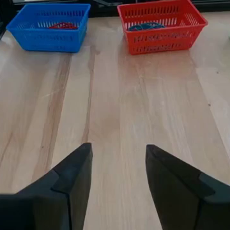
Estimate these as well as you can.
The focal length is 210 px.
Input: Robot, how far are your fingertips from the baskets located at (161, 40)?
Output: About 34 cm
